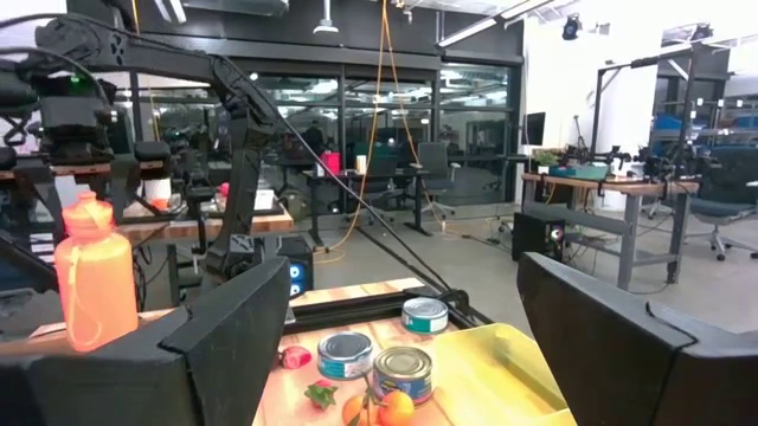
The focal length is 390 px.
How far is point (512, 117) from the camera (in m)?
5.765
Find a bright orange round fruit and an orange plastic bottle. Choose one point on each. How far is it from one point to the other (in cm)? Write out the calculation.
Bright orange round fruit: pixel (398, 397), depth ≈ 45.4 cm
Orange plastic bottle: pixel (92, 253), depth ≈ 41.6 cm
Gap in the image plane ≈ 37.6 cm
Depth gap = 45.4 − 41.6 = 3.8 cm
Total distance = √(gap in the image plane² + depth gap²) = √(37.6² + 3.8²) = 37.8 cm
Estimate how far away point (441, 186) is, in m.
5.122
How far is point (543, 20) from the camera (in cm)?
535.5
